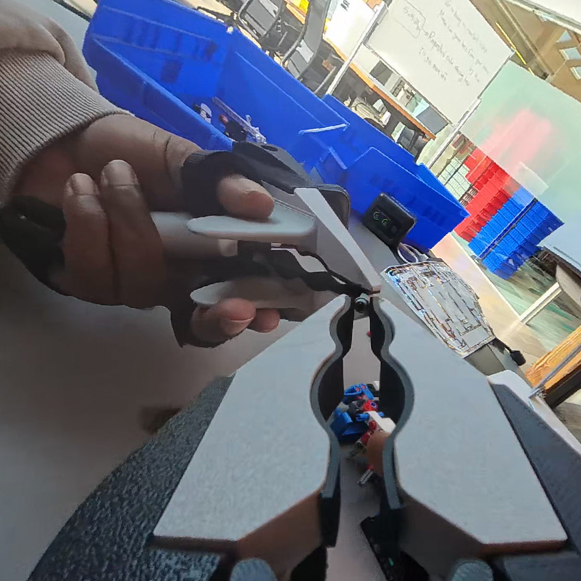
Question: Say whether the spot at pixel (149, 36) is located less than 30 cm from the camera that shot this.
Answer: No

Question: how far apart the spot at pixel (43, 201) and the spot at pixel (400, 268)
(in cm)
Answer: About 45.4 cm

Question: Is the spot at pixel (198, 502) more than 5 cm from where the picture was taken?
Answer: Yes

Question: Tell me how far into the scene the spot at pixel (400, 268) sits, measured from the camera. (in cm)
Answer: About 59.1 cm

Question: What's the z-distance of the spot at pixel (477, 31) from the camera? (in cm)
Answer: About 285.6 cm

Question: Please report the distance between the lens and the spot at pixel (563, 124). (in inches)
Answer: About 167.4 in

